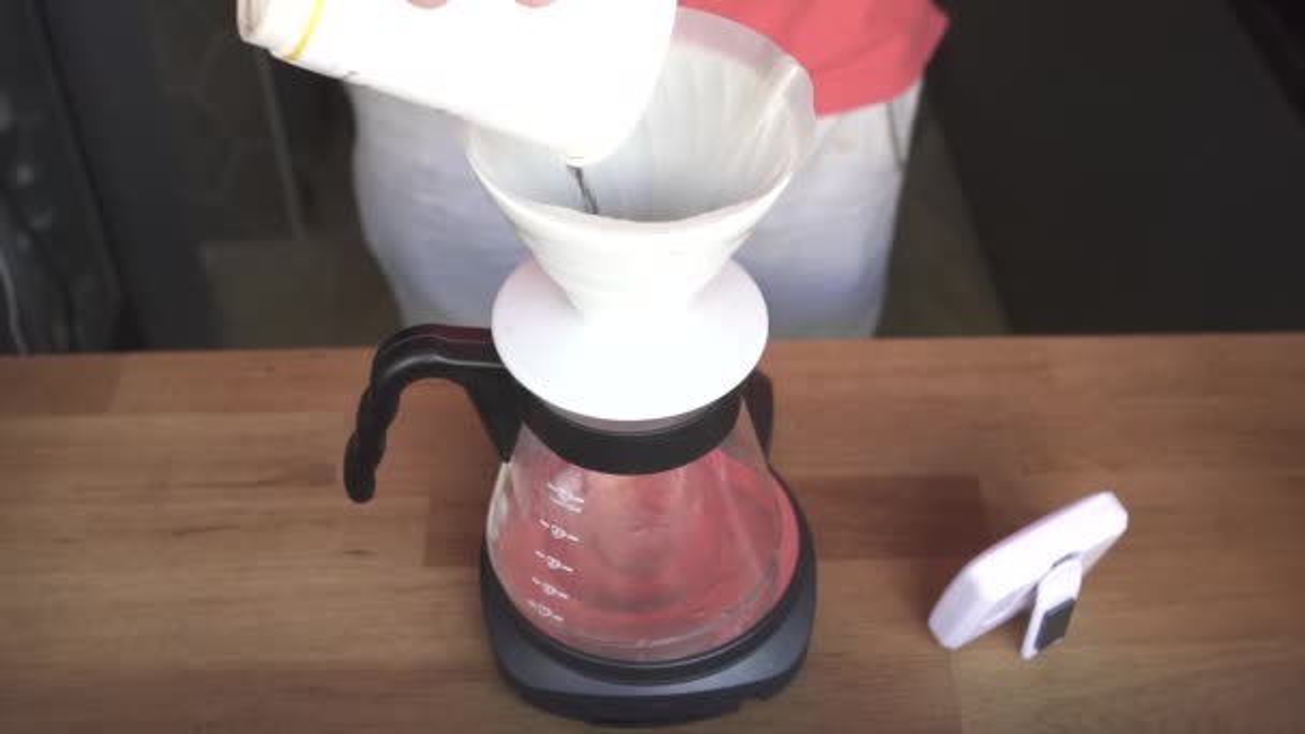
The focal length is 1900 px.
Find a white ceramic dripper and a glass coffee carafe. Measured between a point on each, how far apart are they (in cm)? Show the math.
White ceramic dripper: pixel (662, 177), depth ≈ 68.3 cm
Glass coffee carafe: pixel (612, 516), depth ≈ 75.8 cm
Gap in the image plane ≈ 12.9 cm
Depth gap = 75.8 − 68.3 = 7.5 cm
Distance = √(gap in the image plane² + depth gap²) = √(12.9² + 7.5²) = 14.9 cm
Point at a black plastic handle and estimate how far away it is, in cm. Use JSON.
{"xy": [421, 365], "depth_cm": 68.6}
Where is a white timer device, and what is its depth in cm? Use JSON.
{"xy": [1031, 576], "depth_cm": 74.0}
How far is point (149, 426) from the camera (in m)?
0.859
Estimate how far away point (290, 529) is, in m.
0.822
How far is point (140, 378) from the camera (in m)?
0.880
